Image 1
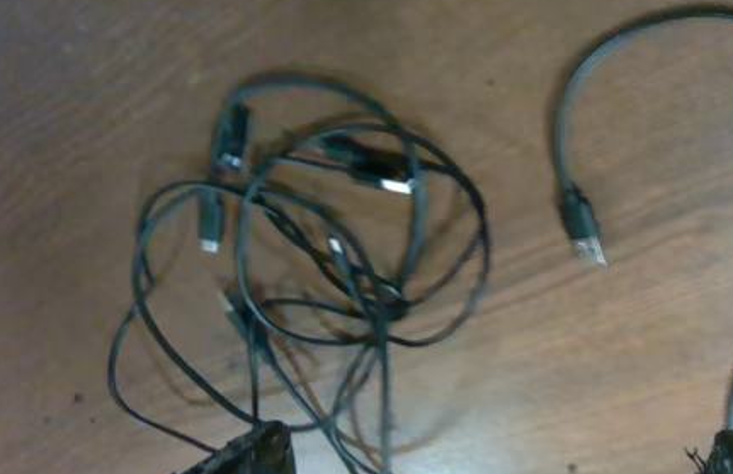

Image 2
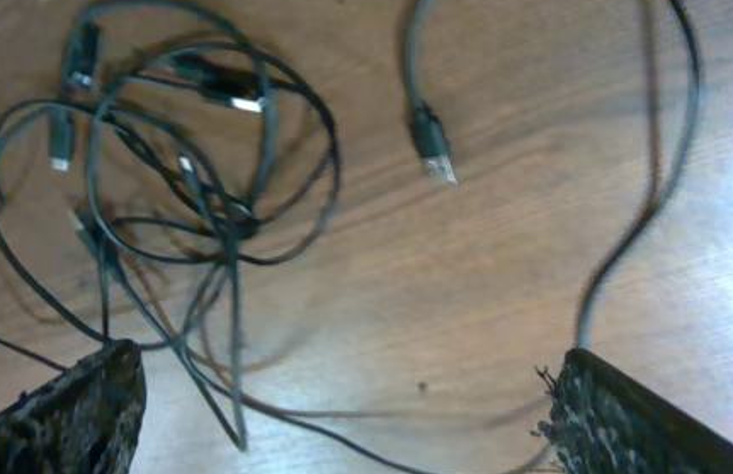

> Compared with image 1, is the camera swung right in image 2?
Yes
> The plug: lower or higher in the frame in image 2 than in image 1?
Higher
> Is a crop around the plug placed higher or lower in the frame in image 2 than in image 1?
Higher
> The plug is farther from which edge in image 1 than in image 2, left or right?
Left
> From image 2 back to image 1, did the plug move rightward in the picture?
Yes
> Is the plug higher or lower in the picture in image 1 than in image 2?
Lower
